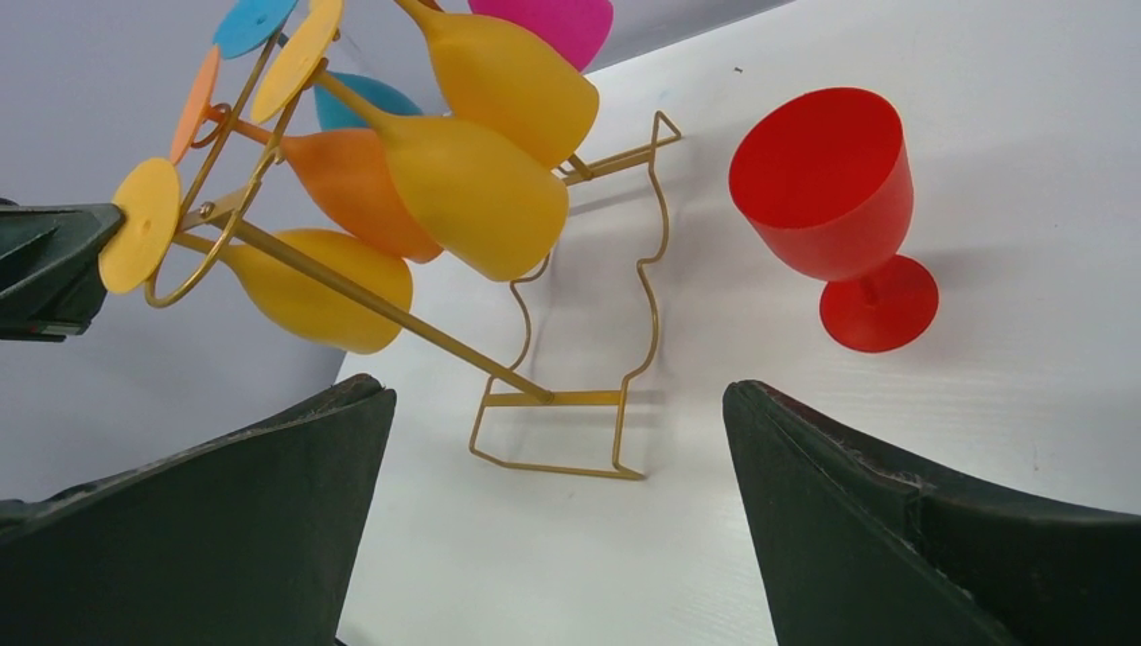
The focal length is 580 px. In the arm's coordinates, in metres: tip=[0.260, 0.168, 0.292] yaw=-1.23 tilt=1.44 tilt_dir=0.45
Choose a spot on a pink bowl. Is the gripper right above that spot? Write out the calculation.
Pink bowl: at (584, 34)
Spot straight below the gripper: (855, 547)
Offset right in the picture ≈ -0.057 m
Offset up in the picture ≈ 0.321 m
Picture right, in the arm's axes = (cos(yaw), sin(yaw)) = (cos(-1.23), sin(-1.23)) = (0.334, -0.942)
Picture up, in the arm's axes = (-sin(yaw), cos(yaw)) = (0.942, 0.334)
Move = offset right × picture right + offset up × picture up = -0.057 × (0.334, -0.942) + 0.321 × (0.942, 0.334) = (0.283, 0.161) m
New position = tip + move = (0.260, 0.168) + (0.283, 0.161) = (0.543, 0.329) m
Length of the move = √(0.283² + 0.161²) = 0.326 m
Lined up (within 0.02 m)? 0.326 ≥ 0.02, so no
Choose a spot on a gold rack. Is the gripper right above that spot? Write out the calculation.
Gold rack: at (219, 214)
Spot straight below the gripper: (855, 547)
Offset right in the picture ≈ -0.171 m
Offset up in the picture ≈ 0.120 m
Picture right, in the arm's axes = (cos(yaw), sin(yaw)) = (cos(-1.23), sin(-1.23)) = (0.334, -0.942)
Picture up, in the arm's axes = (-sin(yaw), cos(yaw)) = (0.942, 0.334)
Move = offset right × picture right + offset up × picture up = -0.171 × (0.334, -0.942) + 0.120 × (0.942, 0.334) = (0.056, 0.201) m
New position = tip + move = (0.260, 0.168) + (0.056, 0.201) = (0.316, 0.369) m
Length of the move = √(0.056² + 0.201²) = 0.209 m
Lined up (within 0.02 m)? 0.209 ≥ 0.02, so no
